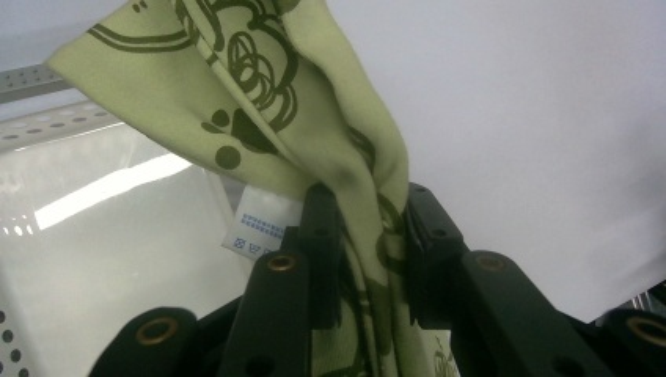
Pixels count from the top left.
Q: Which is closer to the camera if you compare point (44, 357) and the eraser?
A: I don't see any eraser in this image.
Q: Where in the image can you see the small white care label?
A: (261, 228)
